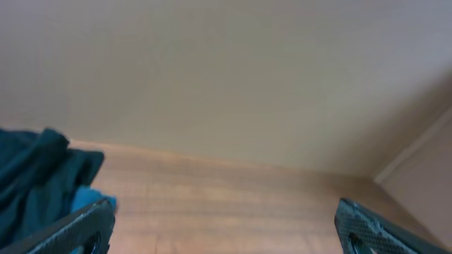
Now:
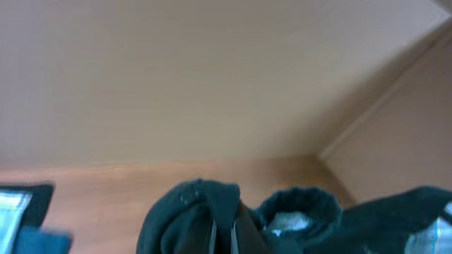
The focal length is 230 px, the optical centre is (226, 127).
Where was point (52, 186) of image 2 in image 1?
[103, 155]
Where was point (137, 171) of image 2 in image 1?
[185, 159]
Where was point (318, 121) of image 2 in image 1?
[377, 132]
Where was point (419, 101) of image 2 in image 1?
out of view
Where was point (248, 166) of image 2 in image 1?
[298, 175]
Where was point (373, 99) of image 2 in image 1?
[440, 112]
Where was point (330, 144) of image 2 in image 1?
[387, 166]
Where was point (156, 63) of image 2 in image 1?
[230, 33]
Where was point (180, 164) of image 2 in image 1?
[228, 161]
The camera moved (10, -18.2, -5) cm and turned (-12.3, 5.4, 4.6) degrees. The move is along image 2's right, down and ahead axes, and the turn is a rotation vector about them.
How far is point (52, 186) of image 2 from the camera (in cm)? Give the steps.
Match in image 1: (103, 155)
Lens distortion: small
Corrected for the turn = (103, 155) rotated by (12.3, -5.4, -4.6) degrees = (75, 117)
Shift in y = 117 - 186 = -69 px
Pixels from centre = 117 - 127 = -10 px
Depth = (focal length * move down - pixels from centre * move ahead) / shift = (230 * (-18.2) - (-10) * (-5)) / (-69) = (-4186 - 50) / (-69) = -4236 / (-69) = 61.4 cm
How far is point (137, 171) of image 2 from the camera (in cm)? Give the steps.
Match in image 1: (185, 159)
Lens distortion: small
Corrected for the turn = (185, 159) rotated by (12.3, -5.4, -4.6) degrees = (163, 114)
Shift in y = 114 - 171 = -57 px
Pixels from centre = 114 - 127 = -13 px
Depth = (focal length * move down - pixels from centre * move ahead) / shift = (230 * (-18.2) - (-13) * (-5)) / (-57) = (-4186 - 65) / (-57) = -4251 / (-57) = 74.6 cm
